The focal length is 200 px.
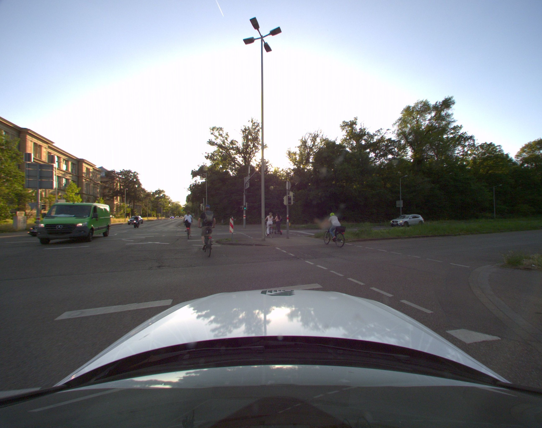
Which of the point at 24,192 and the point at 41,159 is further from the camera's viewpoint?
the point at 41,159

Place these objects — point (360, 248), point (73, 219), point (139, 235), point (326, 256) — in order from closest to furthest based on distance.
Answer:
point (326, 256) < point (360, 248) < point (73, 219) < point (139, 235)

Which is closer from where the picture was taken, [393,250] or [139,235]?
[393,250]

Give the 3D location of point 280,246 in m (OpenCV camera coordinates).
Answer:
(0.27, 1.61, 9.76)

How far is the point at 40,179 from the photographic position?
21012mm

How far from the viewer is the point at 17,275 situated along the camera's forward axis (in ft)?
16.9

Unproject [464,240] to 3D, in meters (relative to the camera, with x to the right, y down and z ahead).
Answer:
(11.49, 1.66, 12.31)

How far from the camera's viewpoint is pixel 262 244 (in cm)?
1020

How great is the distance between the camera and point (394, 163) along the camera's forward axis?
114ft

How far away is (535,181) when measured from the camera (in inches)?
2139

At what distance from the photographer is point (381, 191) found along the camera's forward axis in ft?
100

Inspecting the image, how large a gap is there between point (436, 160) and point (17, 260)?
42691 millimetres

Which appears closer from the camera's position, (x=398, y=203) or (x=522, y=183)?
(x=398, y=203)

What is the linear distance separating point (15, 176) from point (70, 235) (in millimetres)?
25898

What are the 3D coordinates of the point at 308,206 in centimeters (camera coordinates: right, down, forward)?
(648, -121, 3892)

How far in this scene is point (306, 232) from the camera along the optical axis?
1798cm

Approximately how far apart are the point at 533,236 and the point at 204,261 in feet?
69.1

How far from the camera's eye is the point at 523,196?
55.7 metres

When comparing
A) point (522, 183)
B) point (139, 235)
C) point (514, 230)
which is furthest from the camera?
point (522, 183)

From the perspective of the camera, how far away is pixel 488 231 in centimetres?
1750

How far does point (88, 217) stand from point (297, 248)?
12.1 metres

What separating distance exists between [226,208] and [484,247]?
3261cm

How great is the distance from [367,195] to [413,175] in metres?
9.68
